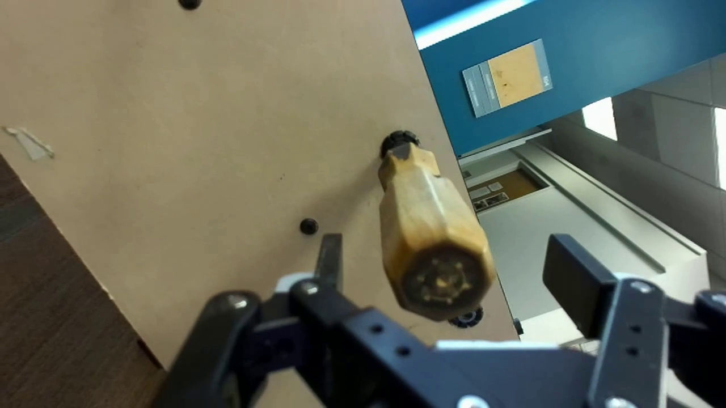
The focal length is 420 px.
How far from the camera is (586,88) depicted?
1835mm

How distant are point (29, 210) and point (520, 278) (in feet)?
10.01

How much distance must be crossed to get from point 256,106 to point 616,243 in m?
3.49

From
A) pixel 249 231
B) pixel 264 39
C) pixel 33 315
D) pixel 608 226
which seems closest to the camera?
pixel 264 39

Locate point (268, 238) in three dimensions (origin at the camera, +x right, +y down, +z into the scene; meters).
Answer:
(-0.073, 0.025, 0.311)

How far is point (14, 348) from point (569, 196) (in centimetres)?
406.0

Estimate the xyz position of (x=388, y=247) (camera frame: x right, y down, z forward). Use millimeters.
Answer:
(8, 15, 141)

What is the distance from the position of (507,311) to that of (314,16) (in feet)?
0.86

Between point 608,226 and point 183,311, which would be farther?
point 608,226

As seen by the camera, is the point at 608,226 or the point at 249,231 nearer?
the point at 249,231

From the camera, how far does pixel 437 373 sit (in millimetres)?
77

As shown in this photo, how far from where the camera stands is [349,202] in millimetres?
300

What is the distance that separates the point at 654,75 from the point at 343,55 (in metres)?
2.03

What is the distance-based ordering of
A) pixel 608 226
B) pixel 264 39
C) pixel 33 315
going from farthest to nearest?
pixel 608 226, pixel 33 315, pixel 264 39

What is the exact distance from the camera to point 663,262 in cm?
267.2

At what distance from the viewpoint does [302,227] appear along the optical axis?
0.31 metres

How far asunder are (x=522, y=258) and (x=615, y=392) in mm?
3654

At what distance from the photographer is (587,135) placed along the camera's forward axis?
398.9 centimetres

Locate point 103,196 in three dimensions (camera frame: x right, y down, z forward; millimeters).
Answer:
(-189, -6, 299)

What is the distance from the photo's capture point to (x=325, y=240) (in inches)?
5.93

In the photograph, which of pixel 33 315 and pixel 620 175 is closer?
pixel 33 315

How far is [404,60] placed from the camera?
264mm

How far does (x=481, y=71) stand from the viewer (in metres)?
1.83
